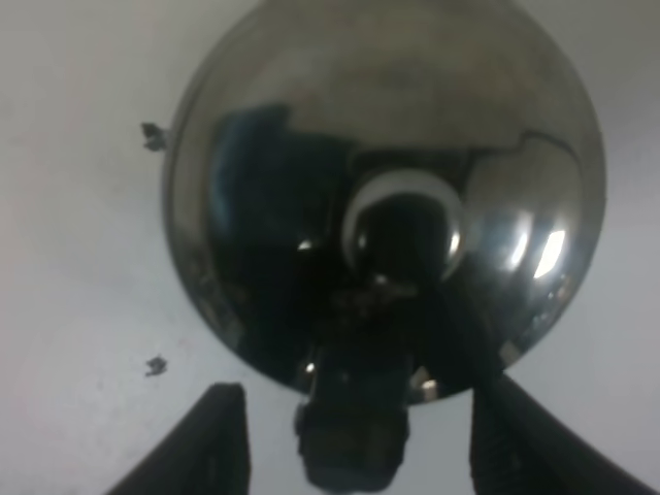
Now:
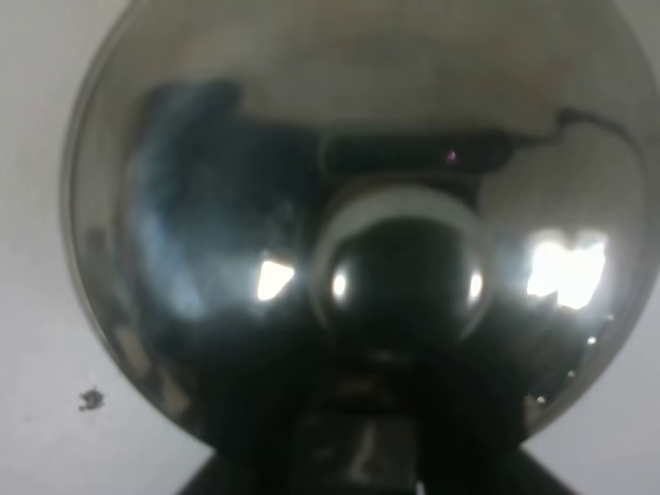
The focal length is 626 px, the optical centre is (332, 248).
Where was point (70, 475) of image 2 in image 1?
[138, 434]
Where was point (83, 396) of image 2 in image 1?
[148, 363]
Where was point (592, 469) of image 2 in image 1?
[598, 421]
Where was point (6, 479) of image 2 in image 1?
[82, 439]
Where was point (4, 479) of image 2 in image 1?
[80, 439]
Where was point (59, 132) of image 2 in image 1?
[127, 136]
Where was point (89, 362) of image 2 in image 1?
[153, 333]
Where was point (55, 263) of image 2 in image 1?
[124, 247]
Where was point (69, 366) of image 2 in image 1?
[137, 337]
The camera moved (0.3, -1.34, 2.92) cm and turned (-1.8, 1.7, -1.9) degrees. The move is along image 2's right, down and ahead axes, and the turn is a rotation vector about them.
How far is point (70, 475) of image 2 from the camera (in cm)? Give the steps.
Match in image 1: (138, 434)
Lens distortion: small
Without the rotation = (138, 434) rotated by (1.8, -1.7, 1.9) degrees = (113, 408)
Shift in y = 408 - 475 = -67 px
Pixels from centre = 408 - 248 = 160 px
Depth = (focal length * move down - pixels from centre * move ahead) / shift = (626 * (-1.34) - 160 * 2.92) / (-67) = (-838.84 - 467.2) / (-67) = -1306.04 / (-67) = 19.5 cm
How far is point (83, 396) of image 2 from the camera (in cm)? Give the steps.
Match in image 1: (148, 363)
Lens distortion: small
Without the rotation = (148, 363) rotated by (1.8, -1.7, 1.9) degrees = (125, 337)
Shift in y = 337 - 396 = -59 px
Pixels from centre = 337 - 248 = 89 px
Depth = (focal length * move down - pixels from centre * move ahead) / shift = (626 * (-1.34) - 89 * 2.92) / (-59) = (-838.84 - 259.88) / (-59) = -1098.72 / (-59) = 18.6 cm
